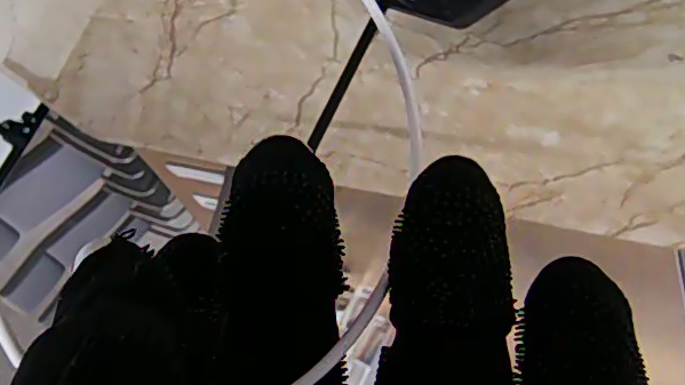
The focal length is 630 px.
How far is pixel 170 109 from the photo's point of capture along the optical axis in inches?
24.50

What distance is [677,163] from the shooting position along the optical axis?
13.25 inches

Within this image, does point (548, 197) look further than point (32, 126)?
No

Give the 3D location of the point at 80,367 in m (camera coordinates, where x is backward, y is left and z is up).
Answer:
(-0.072, 0.032, -0.021)

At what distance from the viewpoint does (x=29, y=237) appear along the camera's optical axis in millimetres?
876

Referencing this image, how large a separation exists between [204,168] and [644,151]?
1.818 ft

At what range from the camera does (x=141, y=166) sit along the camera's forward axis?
89.6 centimetres

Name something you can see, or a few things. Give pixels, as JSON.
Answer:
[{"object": "cable", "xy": [408, 105]}]

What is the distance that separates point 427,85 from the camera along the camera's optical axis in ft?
1.225

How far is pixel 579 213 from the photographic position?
0.432 metres

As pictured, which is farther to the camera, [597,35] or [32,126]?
[32,126]

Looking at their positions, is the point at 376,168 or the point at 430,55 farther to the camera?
the point at 376,168

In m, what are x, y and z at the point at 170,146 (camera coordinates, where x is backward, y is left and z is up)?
(-0.748, 0.209, 0.055)

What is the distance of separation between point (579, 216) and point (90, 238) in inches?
27.38

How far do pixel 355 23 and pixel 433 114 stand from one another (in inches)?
3.29

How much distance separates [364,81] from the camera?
0.400m

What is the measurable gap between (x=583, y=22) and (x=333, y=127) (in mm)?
237

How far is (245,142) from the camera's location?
2.003 ft
